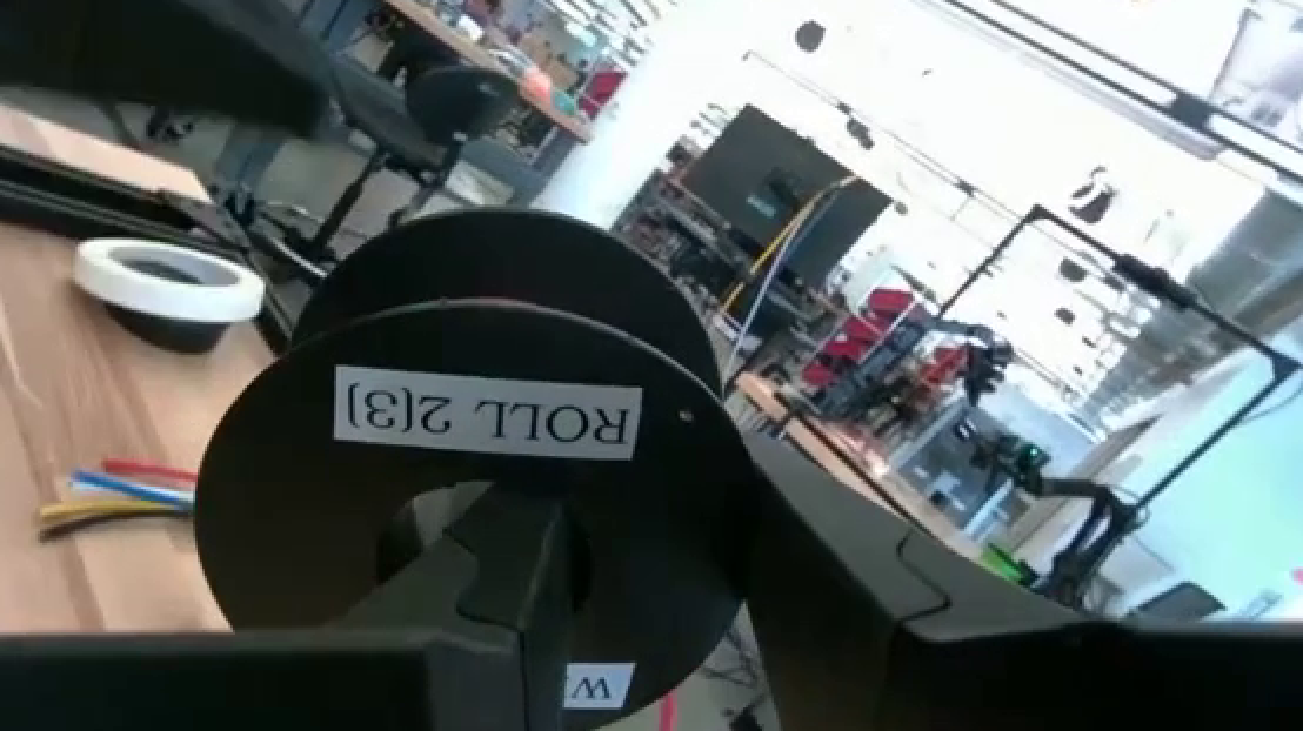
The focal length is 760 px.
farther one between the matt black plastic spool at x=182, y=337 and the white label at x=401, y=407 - the matt black plastic spool
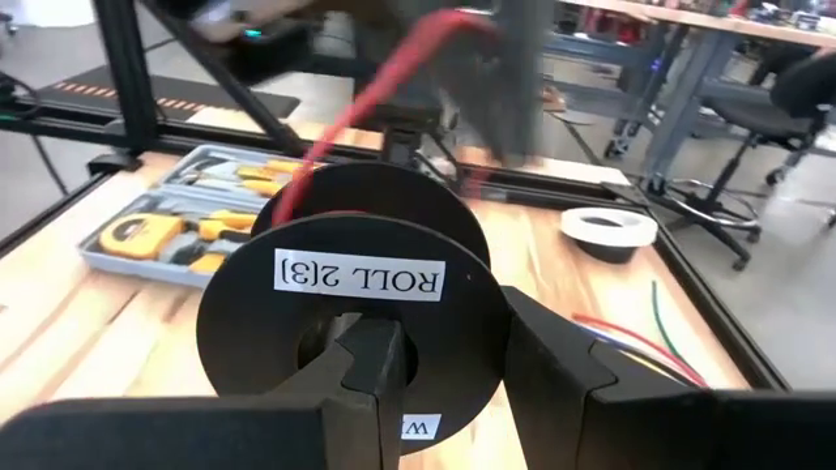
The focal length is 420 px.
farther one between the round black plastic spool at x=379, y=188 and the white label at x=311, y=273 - the round black plastic spool
